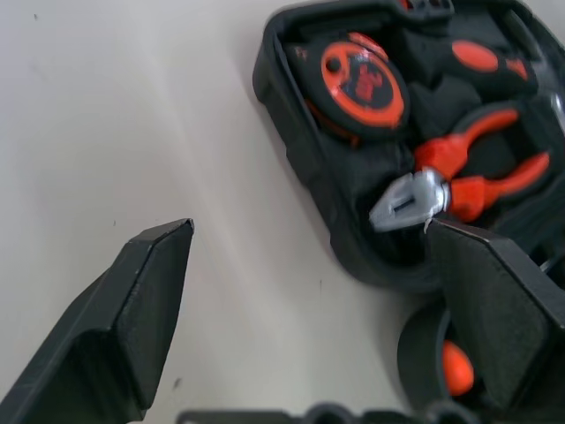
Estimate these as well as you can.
Which is the more distant of pixel x=391, y=368 and pixel x=477, y=23? Answer: pixel x=477, y=23
Which is the more distant of pixel x=156, y=342 and pixel x=459, y=92? Answer: pixel x=459, y=92
At what distance from the camera does pixel x=342, y=295 appear? Answer: around 163 millimeters
How far off is pixel x=211, y=83 from whoever took this picture? Answer: around 175 millimeters
the depth at pixel x=304, y=302? Answer: around 155 millimeters
Estimate the distance that separates pixel x=459, y=92 and pixel x=477, y=23. Answer: around 80 millimeters
